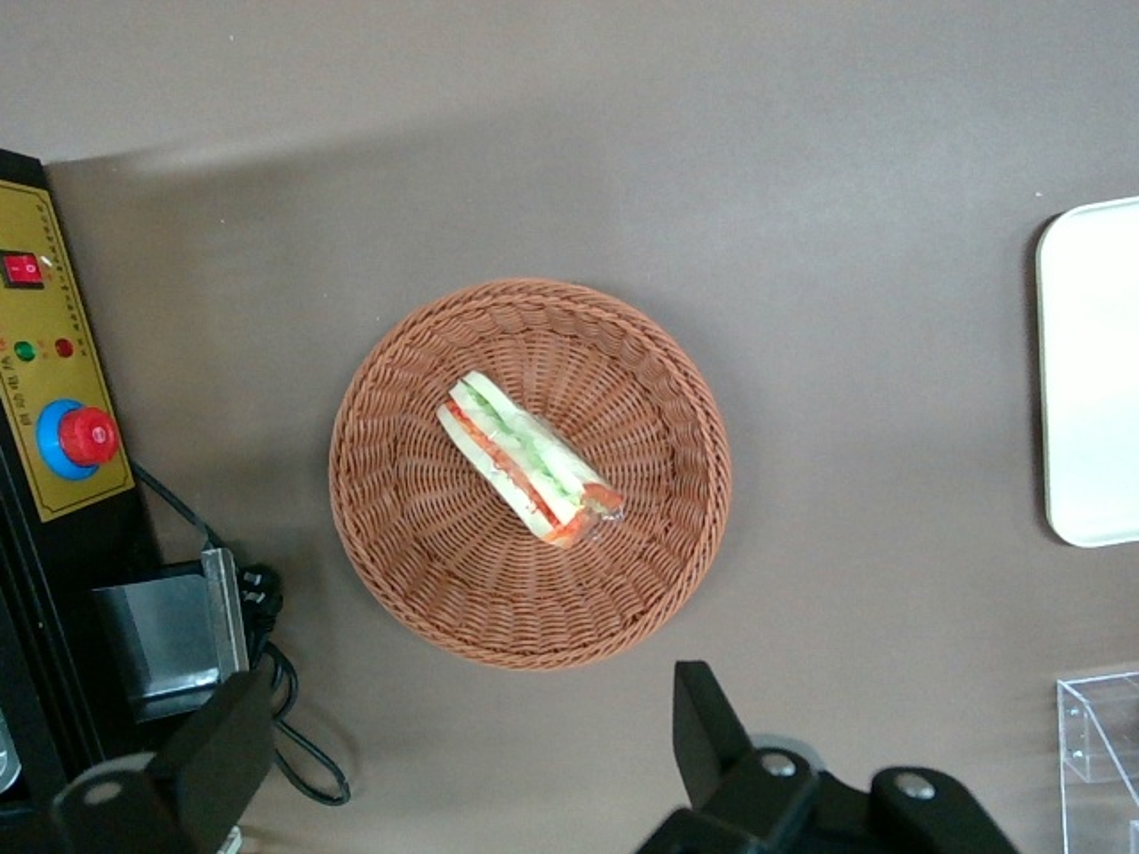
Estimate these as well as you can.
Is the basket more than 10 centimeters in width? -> Yes.
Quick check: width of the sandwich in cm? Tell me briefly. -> Looks like 5.3 centimeters.
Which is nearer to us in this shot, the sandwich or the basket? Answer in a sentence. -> The sandwich is nearer the lens.
